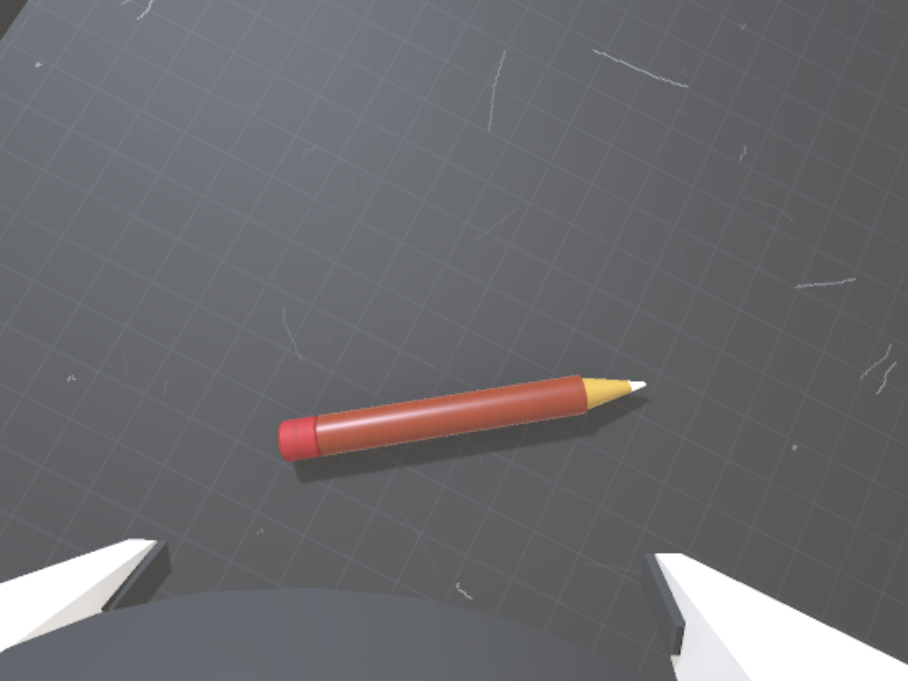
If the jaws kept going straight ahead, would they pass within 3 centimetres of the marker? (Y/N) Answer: Y
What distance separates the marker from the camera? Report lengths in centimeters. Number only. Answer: 20.5
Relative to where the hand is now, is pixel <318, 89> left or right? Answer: left
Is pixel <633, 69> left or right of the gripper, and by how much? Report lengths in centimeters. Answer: 8.0 to the right
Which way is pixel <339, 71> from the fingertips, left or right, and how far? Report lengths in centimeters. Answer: 4.4 to the left
